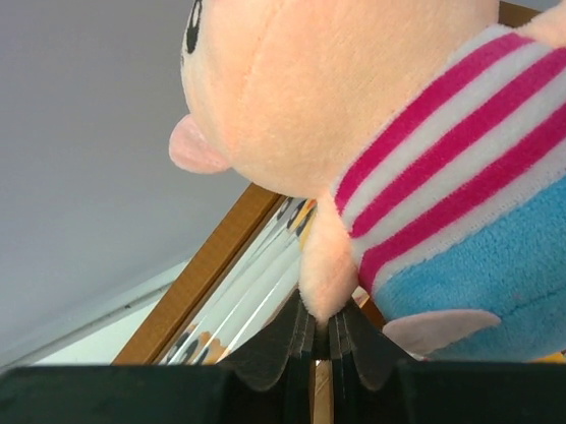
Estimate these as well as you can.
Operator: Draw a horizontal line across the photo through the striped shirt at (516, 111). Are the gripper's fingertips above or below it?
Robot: below
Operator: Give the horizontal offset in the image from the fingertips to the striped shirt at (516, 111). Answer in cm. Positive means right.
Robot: +4.4
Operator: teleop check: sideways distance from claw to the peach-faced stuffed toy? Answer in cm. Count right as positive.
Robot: +3.6
